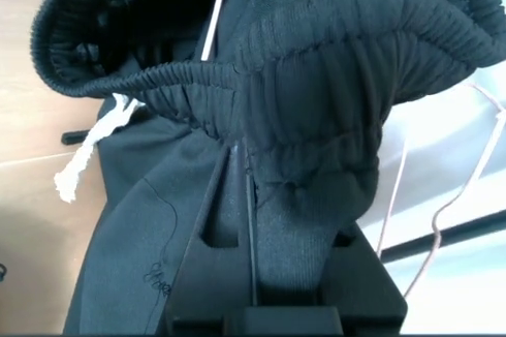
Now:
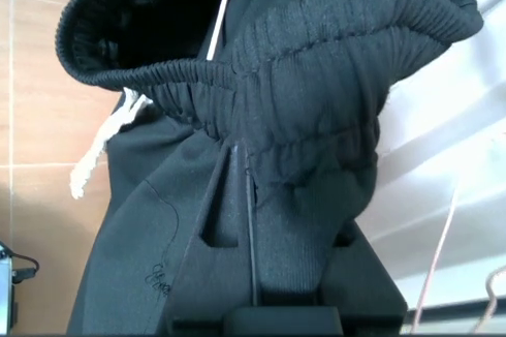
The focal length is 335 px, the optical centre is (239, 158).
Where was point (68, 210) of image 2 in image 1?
[31, 209]
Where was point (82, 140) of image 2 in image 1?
[33, 134]
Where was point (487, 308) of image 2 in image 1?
[434, 243]
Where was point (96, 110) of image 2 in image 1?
[44, 100]
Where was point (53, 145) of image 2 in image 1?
[2, 143]
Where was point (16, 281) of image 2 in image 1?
out of view
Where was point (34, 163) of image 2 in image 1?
out of view
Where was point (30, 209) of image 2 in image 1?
out of view
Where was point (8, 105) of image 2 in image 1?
out of view
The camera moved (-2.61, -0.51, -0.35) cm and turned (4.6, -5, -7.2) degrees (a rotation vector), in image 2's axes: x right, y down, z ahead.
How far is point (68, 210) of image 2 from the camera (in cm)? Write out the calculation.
Match in image 1: (31, 209)
Lens distortion: small
Corrected for the turn = (31, 209) rotated by (-4.6, 5, 7.2) degrees = (61, 210)
Disparity in x = 61 − 68 = -7 px, too small to triangulate
Depth by eye ≈ 112.9 cm
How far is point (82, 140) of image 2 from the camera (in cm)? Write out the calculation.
Match in image 1: (33, 134)
Lens distortion: small
Corrected for the turn = (33, 134) rotated by (-4.6, 5, 7.2) degrees = (75, 139)
Disparity in x = 75 − 82 = -7 px, too small to triangulate
Depth by eye ≈ 125.1 cm
